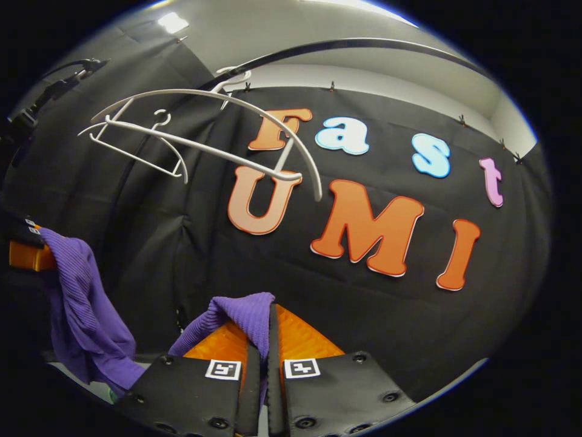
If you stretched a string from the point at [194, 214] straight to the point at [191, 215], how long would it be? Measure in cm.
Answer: 2.6 centimetres
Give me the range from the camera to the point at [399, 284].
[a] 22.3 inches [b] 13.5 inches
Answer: a
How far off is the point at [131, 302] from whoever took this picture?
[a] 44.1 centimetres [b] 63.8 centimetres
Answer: b
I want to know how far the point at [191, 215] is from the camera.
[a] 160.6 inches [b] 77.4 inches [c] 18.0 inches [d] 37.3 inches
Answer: d
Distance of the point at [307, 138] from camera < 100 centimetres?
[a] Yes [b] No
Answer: a
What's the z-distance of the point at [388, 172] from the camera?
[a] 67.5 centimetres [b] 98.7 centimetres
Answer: a
